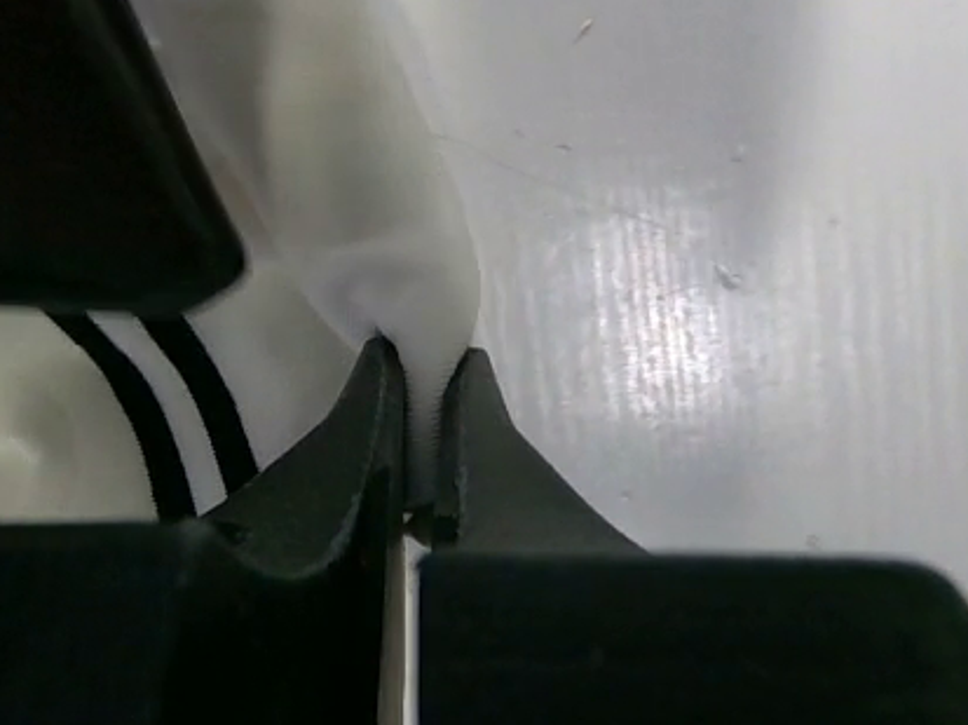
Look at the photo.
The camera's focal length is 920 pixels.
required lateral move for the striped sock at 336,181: Left
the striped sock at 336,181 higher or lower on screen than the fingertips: Higher
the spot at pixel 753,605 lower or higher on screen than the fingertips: Lower
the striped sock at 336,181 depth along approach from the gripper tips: 1.6 cm
